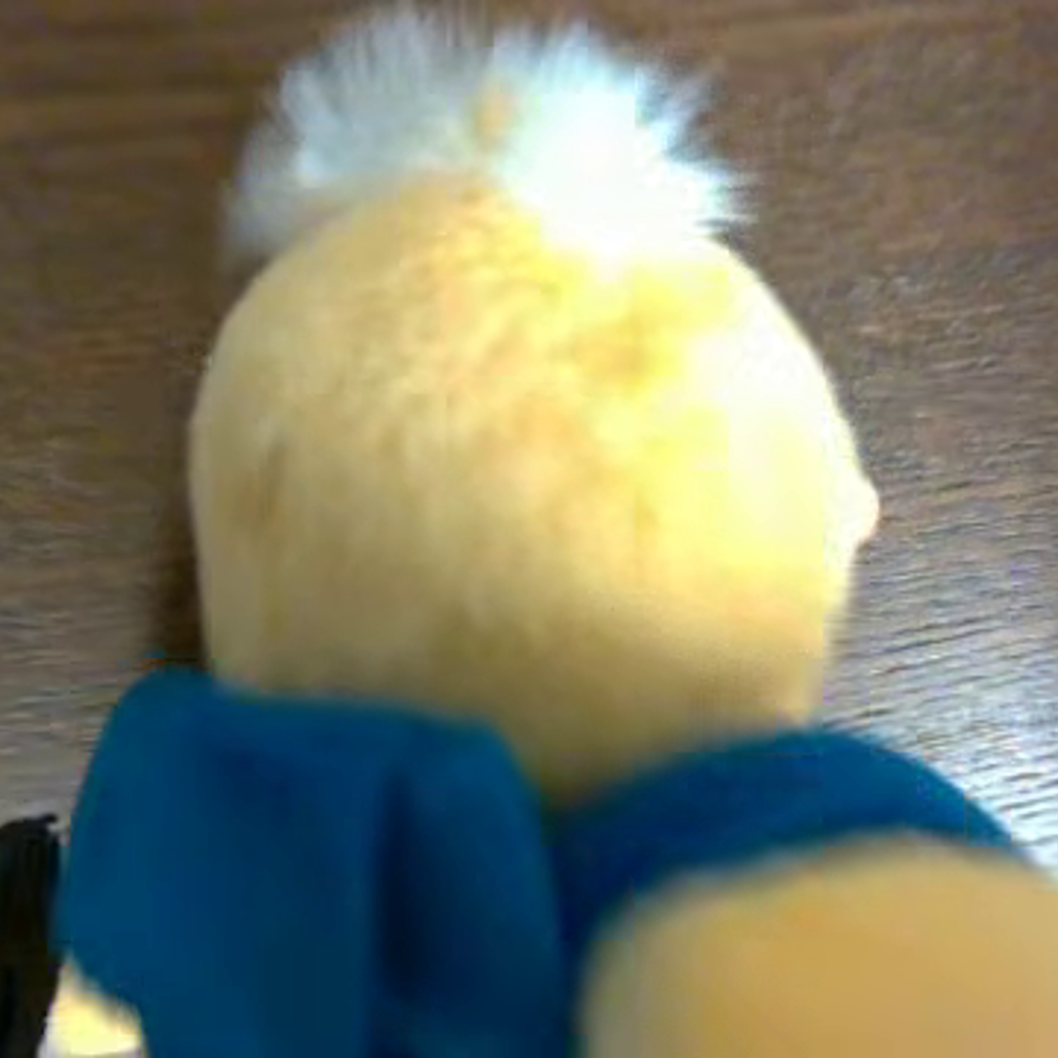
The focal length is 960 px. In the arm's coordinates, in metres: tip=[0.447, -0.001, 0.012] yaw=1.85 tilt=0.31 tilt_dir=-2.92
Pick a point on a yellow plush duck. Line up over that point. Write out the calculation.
Yellow plush duck: at (536, 501)
Where the gripper would land: (439, 775)
Error right in the image ≈ 0.009 m
Error up in the image ≈ 0.037 m
Image right, in the arm's axes = (cos(yaw), sin(yaw)) = (cos(1.85), sin(1.85)) = (-0.276, 0.961)
Image up, in the arm's axes = (-sin(yaw), cos(yaw)) = (-0.961, -0.276)
Move = error right * image right + error up * image up = 0.009 * (-0.276, 0.961) + 0.037 * (-0.961, -0.276) = (-0.038, -0.002) m
Goal = tip + move = (0.447, -0.001) + (-0.038, -0.002) = (0.409, -0.003) m
Distance to move = sqrt((-0.038)^2 + (-0.002)^2) = 0.038 m
Lined up already (within 0.02 m)? 0.038 >= 0.02, so no
